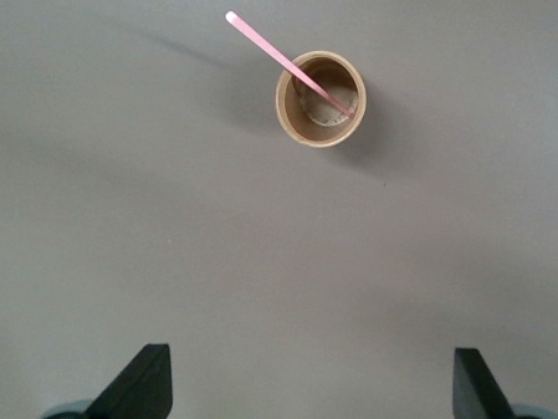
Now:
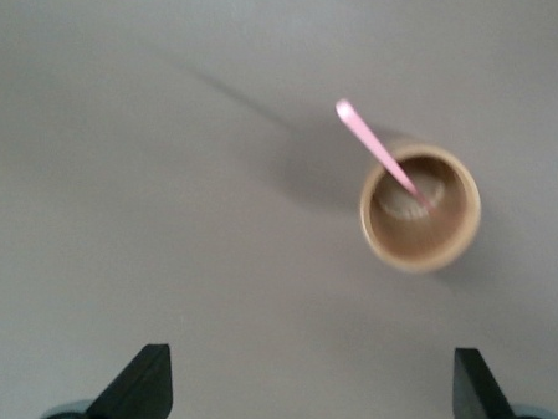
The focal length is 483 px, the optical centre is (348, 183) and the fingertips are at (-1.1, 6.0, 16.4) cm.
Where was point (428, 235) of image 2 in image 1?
[344, 131]
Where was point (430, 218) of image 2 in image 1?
[350, 120]
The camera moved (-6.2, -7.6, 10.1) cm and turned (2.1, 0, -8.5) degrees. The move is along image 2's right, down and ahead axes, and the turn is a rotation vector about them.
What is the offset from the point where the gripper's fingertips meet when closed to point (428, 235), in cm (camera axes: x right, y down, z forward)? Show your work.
Match in image 1: (344, 131)
Lens distortion: small
With the camera's turn undone = (344, 131) rotated by (-2.1, 0, 8.5) degrees = (350, 149)
Disparity in y = 149 - 235 = -86 px
Pixels from centre = 149 - 183 = -34 px
Depth = (focal length * move down - pixels from centre * move ahead) / disparity = (483 * (-7.6) - (-34) * 10.1) / (-86) = (-3670.8 - (-343.4)) / (-86) = -3327.4 / (-86) = 38.7 cm
Right of the camera = (x - centre x) * depth / focal length = (428 - 348) * 38.7 / 483 = 6.4 cm
Down from the camera = (y - centre y) * depth / focal length = (235 - 183) * 38.7 / 483 = 4.2 cm
From the fingertips = (right, down, depth) - fingertips = (6.4, 4.2, 38.7) - (-1.1, 6.0, 16.4) = (7.5, -1.8, 22.3) cm
Would the fingertips close on that exact spot? no
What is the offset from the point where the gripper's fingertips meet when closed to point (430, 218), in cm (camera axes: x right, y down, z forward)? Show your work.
Match in image 1: (350, 120)
Lens distortion: small
With the camera's turn undone = (350, 120) rotated by (-2.1, 0, 8.5) degrees = (358, 139)
Disparity in y = 139 - 218 = -79 px
Pixels from centre = 139 - 183 = -44 px
Depth = (focal length * move down - pixels from centre * move ahead) / disparity = (483 * (-7.6) - (-44) * 10.1) / (-79) = (-3670.8 - (-444.4)) / (-79) = -3226.4 / (-79) = 40.8 cm
Right of the camera = (x - centre x) * depth / focal length = (430 - 348) * 40.8 / 483 = 6.9 cm
Down from the camera = (y - centre y) * depth / focal length = (218 - 183) * 40.8 / 483 = 3.0 cm
From the fingertips = (right, down, depth) - fingertips = (6.9, 3.0, 40.8) - (-1.1, 6.0, 16.4) = (8.0, -3.0, 24.4) cm
Would the fingertips close on that exact spot? no
